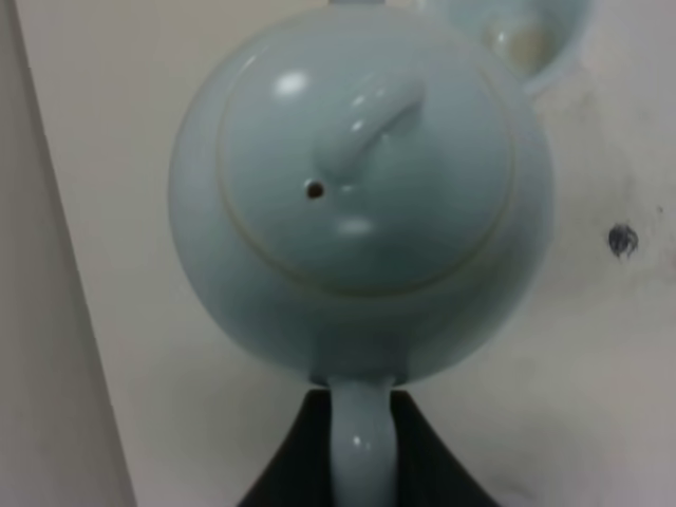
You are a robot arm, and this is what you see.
the surface at (127,299) camera depth (centimetres): 34
the teacup @ (533,36) distance from viewpoint (centimetres): 23
range to the surface at (645,152) (centimetres): 21
farther from viewpoint the surface at (141,290) vs the surface at (261,30): surface at (141,290)
z offset the surface at (538,383) from the surface at (303,480) (centimetres): 14
